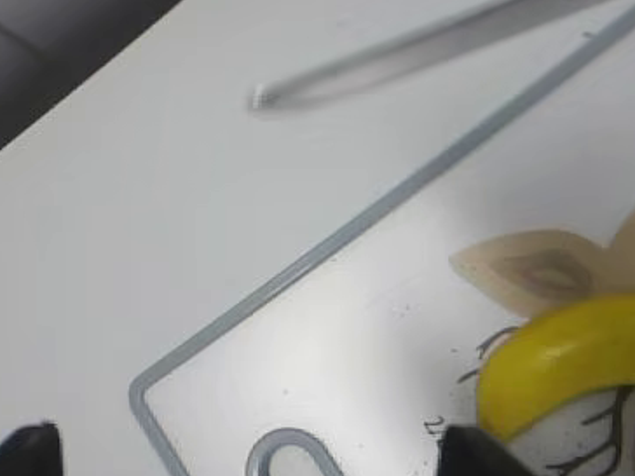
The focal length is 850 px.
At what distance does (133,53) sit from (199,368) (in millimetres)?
163

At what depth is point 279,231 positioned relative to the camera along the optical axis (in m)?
0.40

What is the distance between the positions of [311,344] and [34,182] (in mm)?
171

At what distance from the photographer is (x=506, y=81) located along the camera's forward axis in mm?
384

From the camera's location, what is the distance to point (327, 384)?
1.266ft

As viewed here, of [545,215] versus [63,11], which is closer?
[545,215]

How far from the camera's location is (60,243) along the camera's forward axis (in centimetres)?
42.8

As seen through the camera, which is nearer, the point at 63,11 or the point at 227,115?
the point at 227,115

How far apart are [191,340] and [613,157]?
201 mm

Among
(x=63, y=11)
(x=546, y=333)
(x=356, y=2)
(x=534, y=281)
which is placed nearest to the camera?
(x=546, y=333)

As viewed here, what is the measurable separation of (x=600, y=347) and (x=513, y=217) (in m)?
0.07

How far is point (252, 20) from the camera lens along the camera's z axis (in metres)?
0.41

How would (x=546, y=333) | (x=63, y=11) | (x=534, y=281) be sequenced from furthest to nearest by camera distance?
1. (x=63, y=11)
2. (x=534, y=281)
3. (x=546, y=333)

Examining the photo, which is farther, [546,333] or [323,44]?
[323,44]

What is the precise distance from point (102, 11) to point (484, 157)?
217 mm

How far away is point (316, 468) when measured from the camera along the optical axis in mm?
383

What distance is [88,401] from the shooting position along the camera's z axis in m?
0.41

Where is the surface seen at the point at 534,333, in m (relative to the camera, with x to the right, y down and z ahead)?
(0.083, 0.037, 0.341)

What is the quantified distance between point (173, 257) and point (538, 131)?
17.5 cm

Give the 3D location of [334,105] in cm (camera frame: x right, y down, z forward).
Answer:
(0.7, -6.1, 40.2)

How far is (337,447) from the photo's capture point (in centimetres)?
38.2

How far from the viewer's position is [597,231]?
14.49 inches

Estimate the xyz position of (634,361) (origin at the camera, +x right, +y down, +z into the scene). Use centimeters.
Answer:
(11.7, 4.7, 33.5)
